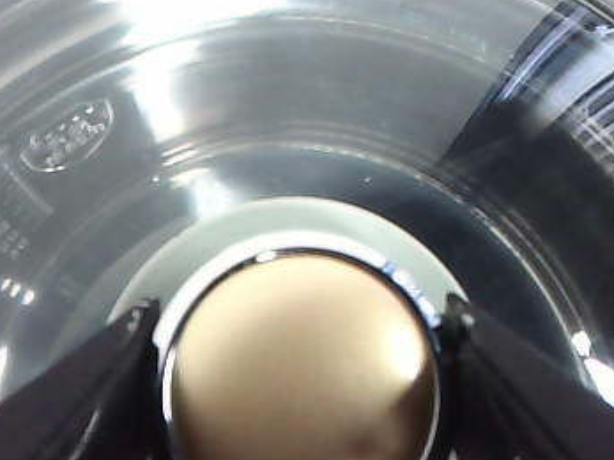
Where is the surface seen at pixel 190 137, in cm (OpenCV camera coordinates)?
(-2.7, -2.1, 18.3)

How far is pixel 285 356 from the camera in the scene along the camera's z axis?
108 mm

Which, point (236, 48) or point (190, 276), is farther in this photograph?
point (236, 48)

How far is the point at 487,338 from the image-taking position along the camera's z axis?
11.3 centimetres

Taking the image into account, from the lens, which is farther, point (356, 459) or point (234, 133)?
point (234, 133)

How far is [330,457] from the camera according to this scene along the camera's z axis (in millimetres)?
106

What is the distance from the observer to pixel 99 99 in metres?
0.176

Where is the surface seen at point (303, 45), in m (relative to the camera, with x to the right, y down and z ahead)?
(-0.001, -0.042, 0.181)

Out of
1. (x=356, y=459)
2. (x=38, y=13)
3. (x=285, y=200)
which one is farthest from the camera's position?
(x=38, y=13)

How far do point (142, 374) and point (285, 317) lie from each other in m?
0.021

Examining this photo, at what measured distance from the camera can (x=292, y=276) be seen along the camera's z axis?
11.0 cm

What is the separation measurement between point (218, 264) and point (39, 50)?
0.274 feet

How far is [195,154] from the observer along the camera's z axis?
185 mm

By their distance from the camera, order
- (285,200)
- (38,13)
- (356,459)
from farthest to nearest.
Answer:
(38,13)
(285,200)
(356,459)

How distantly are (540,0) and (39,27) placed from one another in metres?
0.109

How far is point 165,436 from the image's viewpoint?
4.32 inches

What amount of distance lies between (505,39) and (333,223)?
0.082 meters

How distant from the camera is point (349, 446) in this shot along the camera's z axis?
4.18 inches

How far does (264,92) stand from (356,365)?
0.301 feet

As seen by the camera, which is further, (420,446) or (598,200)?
(598,200)

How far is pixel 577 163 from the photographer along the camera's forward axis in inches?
7.16

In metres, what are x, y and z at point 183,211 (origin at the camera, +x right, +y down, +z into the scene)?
(-0.028, -0.004, 0.183)

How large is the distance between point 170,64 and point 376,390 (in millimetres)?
99
